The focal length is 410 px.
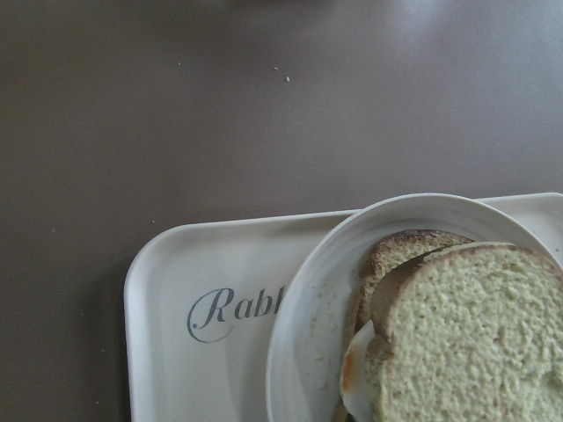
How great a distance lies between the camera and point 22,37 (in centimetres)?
23.6

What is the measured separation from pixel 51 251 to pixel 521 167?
31.0cm

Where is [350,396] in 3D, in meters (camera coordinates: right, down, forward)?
(0.034, 0.091, 0.203)

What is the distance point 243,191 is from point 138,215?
0.201 feet

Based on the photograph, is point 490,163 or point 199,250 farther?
point 490,163

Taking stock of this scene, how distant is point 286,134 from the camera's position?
0.853ft

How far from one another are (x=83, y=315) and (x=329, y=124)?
183 mm

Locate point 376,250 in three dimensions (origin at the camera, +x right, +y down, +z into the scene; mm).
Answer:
(56, 22, 244)

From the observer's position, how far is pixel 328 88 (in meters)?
0.274

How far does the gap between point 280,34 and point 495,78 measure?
0.167 m

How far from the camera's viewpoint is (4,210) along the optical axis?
0.214m

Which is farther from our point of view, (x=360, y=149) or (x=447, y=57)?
(x=447, y=57)

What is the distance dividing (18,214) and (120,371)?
9.8 cm

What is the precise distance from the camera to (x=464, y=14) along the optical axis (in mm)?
317

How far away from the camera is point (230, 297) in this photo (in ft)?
0.752

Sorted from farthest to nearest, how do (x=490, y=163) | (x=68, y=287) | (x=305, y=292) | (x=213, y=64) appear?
(x=490, y=163) → (x=213, y=64) → (x=305, y=292) → (x=68, y=287)

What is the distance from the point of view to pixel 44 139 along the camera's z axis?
0.744 feet

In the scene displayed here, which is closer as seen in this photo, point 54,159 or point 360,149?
point 54,159

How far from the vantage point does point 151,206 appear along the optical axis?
9.13 inches

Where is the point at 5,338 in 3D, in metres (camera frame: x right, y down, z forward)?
(-0.137, 0.062, 0.202)

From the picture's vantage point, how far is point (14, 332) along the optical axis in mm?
204

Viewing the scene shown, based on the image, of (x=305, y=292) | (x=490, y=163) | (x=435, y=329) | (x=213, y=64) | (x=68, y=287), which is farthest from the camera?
(x=490, y=163)

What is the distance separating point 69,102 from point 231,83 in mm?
95
